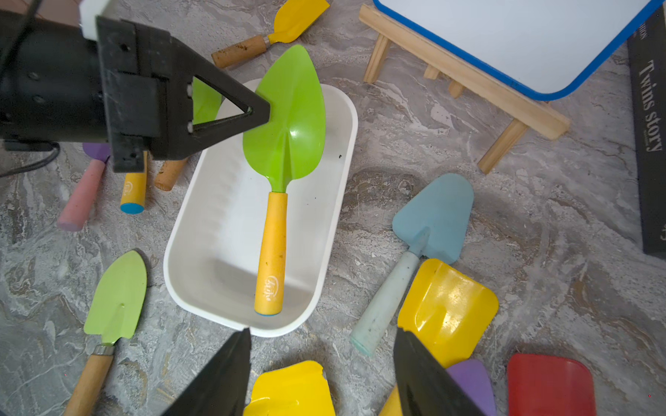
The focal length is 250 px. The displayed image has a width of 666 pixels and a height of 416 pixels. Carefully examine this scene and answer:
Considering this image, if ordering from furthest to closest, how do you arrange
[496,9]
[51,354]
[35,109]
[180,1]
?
[180,1] > [51,354] > [496,9] > [35,109]

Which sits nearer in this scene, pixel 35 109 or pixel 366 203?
pixel 35 109

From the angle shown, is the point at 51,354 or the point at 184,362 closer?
the point at 184,362

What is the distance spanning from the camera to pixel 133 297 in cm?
30.0

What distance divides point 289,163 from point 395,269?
0.149 m

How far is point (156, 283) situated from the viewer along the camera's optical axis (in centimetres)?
30.9

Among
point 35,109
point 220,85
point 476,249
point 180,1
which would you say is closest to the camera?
point 35,109

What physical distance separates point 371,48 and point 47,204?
0.534m

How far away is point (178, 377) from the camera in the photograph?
0.908 ft

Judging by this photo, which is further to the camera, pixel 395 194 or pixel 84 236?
pixel 84 236

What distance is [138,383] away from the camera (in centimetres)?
28.0

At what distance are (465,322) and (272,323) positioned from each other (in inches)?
7.26

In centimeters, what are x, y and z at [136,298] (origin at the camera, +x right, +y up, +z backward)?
(-24.1, -10.3, -29.9)

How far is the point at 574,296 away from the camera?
254mm

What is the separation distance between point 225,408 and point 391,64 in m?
0.385

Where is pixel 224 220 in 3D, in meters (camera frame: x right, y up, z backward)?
(-0.138, -0.015, -0.310)

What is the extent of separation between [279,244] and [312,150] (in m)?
0.078

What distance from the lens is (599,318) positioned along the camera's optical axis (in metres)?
0.247

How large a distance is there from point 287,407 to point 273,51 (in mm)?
438

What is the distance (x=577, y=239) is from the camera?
0.266 meters

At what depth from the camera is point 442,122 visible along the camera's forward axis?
1.044ft

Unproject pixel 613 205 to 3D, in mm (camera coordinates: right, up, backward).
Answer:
(290, 3, -269)

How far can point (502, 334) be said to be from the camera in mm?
254
